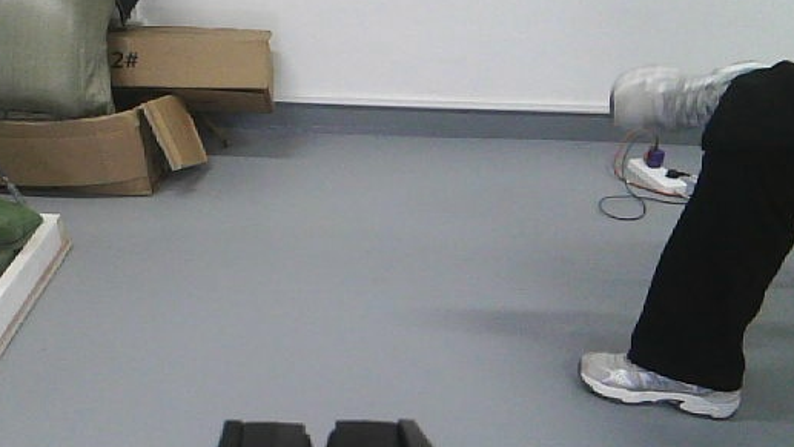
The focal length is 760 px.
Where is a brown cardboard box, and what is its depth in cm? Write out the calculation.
Pixel: (215, 68)
Edge pixels: (189, 108), (192, 28)
Size in the image = √((192 − 189)² + (108 − 28)²) = 80 px
Real size ≈ 24.2 cm
Distance from the camera = focal length × real size / size in the image = 760 × 24.2 / 80 = 229.9 cm
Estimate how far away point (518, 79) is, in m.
2.577
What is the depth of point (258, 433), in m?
0.128
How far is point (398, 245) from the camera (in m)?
2.037
